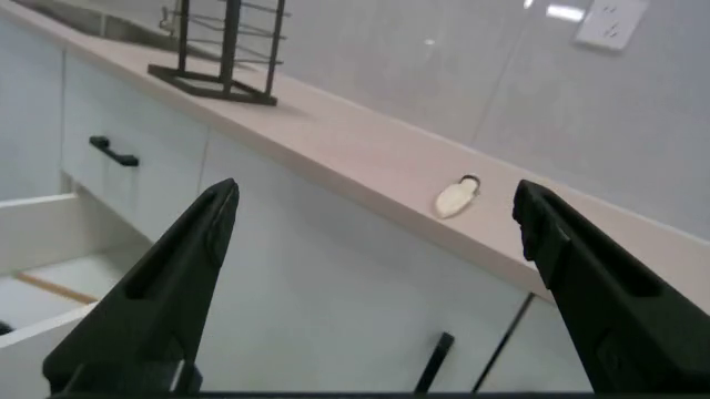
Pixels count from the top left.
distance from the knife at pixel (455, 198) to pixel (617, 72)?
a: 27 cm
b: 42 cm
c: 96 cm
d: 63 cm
d: 63 cm
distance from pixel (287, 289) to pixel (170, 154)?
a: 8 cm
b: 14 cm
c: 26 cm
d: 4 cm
c: 26 cm
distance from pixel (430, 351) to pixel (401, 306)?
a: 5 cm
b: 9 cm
a: 5 cm
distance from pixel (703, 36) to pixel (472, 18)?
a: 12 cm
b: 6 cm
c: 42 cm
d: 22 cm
c: 42 cm
